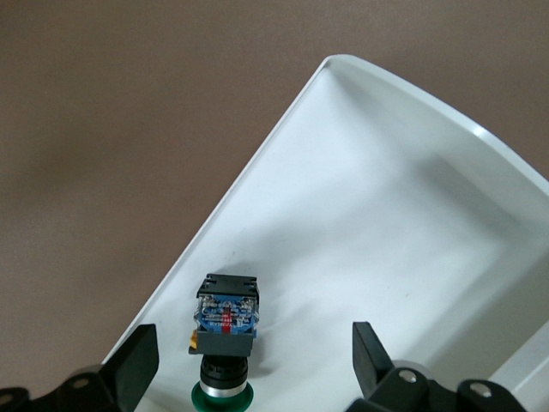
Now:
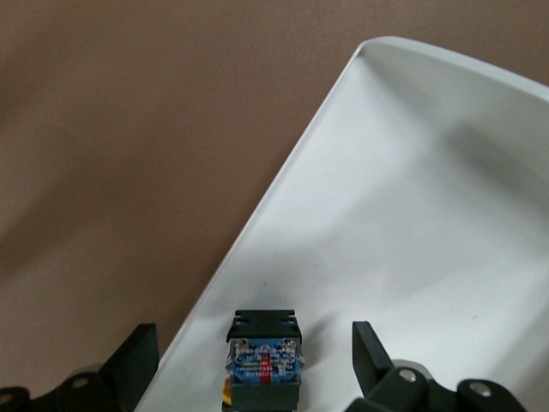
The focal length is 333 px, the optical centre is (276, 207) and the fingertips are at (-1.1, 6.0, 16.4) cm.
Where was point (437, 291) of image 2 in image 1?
[378, 270]
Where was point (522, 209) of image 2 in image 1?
[451, 206]
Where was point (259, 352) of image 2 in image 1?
[222, 306]
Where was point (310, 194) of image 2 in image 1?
[276, 179]
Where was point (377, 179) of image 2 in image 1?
[334, 171]
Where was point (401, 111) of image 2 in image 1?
[358, 116]
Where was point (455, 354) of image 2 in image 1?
[388, 324]
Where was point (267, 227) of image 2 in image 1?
[238, 205]
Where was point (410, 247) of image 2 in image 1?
[357, 231]
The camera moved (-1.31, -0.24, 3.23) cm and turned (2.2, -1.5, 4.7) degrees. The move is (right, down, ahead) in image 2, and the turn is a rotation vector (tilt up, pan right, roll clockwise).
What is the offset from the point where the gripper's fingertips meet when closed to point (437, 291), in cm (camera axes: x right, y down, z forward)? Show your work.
Match in image 1: (378, 270)
Lens distortion: small
Corrected for the turn = (378, 270) rotated by (-2.2, 1.5, -4.7) degrees = (394, 275)
Shift in x = 394 - 437 = -43 px
Pixels from centre = 394 - 276 = 118 px
Depth = (focal length * move right - pixels from centre * move ahead) / shift = (333 * (-1.31) - 118 * 3.23) / (-43) = (-436.23 - 381.14) / (-43) = -817.37 / (-43) = 19.0 cm
Right of the camera = (x - centre x) * depth / focal length = (437 - 276) * 19.0 / 333 = 9.2 cm
Down from the camera = (y - centre y) * depth / focal length = (291 - 207) * 19.0 / 333 = 4.8 cm
From the fingertips = (right, down, depth) - fingertips = (9.2, 4.8, 19.0) - (-1.1, 6.0, 16.4) = (10.3, -1.2, 2.6) cm
Between the fingers? no
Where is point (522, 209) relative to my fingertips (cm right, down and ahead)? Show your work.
Match in image 1: (451, 206)
Lens distortion: small
Corrected for the turn = (451, 206) rotated by (-2.2, 1.5, -4.7) degrees = (462, 204)
Shift in x = 462 - 522 = -60 px
Pixels from centre = 462 - 276 = 186 px
Depth = (focal length * move right - pixels from centre * move ahead) / shift = (333 * (-1.31) - 186 * 3.23) / (-60) = (-436.23 - 600.78) / (-60) = -1037.01 / (-60) = 17.3 cm
Right of the camera ~ 13.0 cm
Down from the camera ~ 0.1 cm
From the fingertips = (right, down, depth) - fingertips = (13.0, 0.1, 17.3) - (-1.1, 6.0, 16.4) = (14.1, -5.9, 0.9) cm
Between the fingers? no
